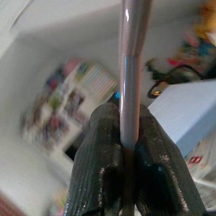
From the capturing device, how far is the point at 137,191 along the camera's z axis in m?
0.066

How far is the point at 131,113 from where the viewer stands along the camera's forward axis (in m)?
0.064

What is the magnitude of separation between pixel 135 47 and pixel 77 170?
1.73 inches

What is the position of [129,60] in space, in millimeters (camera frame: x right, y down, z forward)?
(7, -16, 61)

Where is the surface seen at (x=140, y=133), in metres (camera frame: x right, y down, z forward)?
(0.012, 0.009, 0.066)

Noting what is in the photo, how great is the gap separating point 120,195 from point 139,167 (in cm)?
1.1

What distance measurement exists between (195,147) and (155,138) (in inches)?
17.97

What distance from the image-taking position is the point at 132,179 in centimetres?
6.7

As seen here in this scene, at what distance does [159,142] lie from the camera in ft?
0.203

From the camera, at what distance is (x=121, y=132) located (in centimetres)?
6.7

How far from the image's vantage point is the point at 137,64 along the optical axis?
0.061 metres

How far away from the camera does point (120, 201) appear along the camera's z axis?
63 mm

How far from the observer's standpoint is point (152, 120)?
0.238 ft

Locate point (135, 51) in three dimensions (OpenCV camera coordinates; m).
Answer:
(0.009, -0.019, 0.060)

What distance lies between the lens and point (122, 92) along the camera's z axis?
0.064 metres
